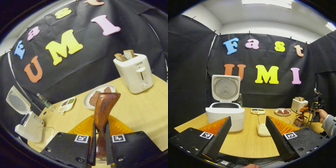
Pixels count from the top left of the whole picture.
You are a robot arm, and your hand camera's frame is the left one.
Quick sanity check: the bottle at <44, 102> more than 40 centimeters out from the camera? Yes
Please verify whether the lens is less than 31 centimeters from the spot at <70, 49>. No
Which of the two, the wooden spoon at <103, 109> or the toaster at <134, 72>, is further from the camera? toaster
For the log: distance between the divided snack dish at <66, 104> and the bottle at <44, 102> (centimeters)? 23.6
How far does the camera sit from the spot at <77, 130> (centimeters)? 8.5
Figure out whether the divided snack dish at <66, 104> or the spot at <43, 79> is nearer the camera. divided snack dish at <66, 104>
